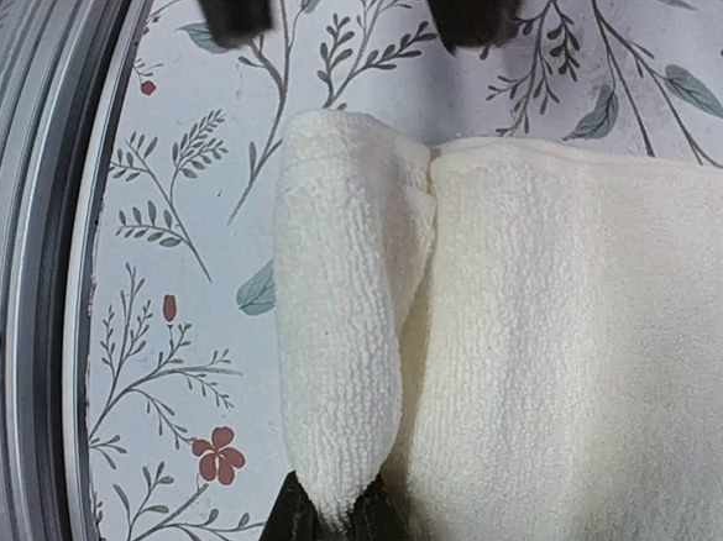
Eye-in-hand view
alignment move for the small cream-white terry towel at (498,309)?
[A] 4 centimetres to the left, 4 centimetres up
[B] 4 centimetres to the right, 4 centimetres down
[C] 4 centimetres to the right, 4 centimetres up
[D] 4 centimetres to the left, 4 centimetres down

C

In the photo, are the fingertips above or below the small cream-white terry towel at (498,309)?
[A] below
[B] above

A

